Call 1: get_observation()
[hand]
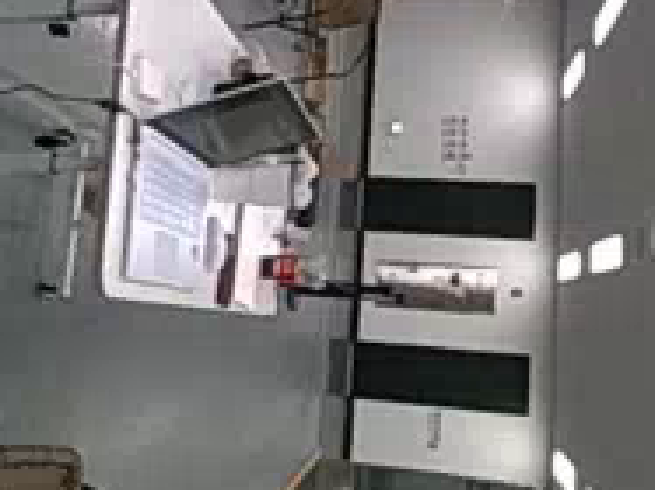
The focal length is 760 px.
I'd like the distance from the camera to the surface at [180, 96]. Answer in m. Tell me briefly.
1.32 m, roughly.
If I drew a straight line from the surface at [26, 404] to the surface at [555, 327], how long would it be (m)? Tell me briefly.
Around 8.31 m, point to point.
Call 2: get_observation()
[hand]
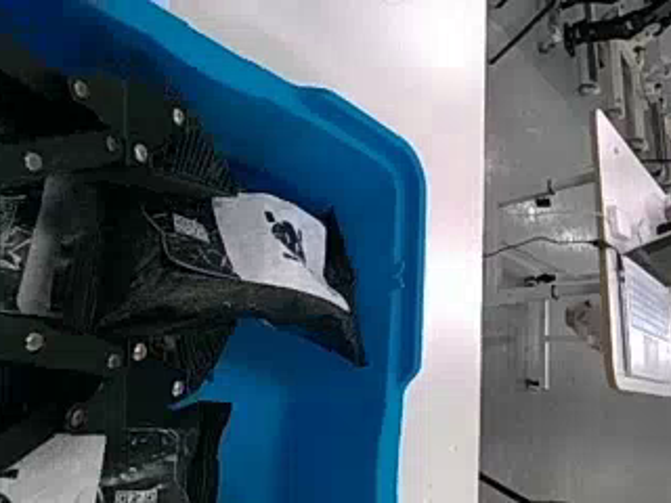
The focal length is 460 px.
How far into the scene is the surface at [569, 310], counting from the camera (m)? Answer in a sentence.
The surface at [569, 310] sits about 1.29 m away.
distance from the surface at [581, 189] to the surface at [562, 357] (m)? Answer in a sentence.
It's about 1.16 m.
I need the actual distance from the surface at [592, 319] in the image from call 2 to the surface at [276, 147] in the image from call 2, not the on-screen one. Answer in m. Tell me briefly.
approx 1.28 m
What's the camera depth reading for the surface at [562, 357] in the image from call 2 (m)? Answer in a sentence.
Its depth is about 2.28 m.
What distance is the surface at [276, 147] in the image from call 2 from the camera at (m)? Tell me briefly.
Somewhere near 0.22 m.
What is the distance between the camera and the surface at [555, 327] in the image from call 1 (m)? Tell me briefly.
Roughly 9.66 m from the viewpoint.
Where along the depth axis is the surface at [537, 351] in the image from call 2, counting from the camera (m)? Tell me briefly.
2.08 m from the camera.
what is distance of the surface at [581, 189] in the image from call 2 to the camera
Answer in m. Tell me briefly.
Approximately 2.79 m.
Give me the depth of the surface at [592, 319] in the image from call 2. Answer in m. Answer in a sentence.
I'd estimate 1.22 m.
